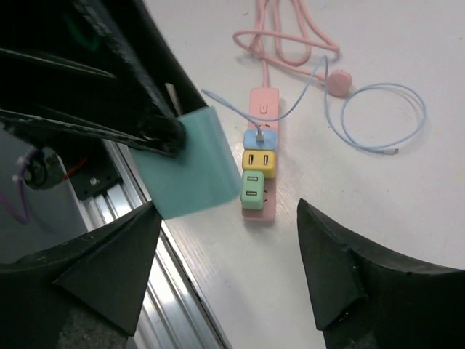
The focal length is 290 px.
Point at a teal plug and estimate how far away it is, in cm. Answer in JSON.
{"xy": [252, 192], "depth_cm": 33.3}
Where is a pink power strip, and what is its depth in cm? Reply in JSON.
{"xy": [264, 97], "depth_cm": 43.1}
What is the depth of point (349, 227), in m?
0.376
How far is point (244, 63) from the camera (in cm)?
49.2
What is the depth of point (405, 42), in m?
0.467
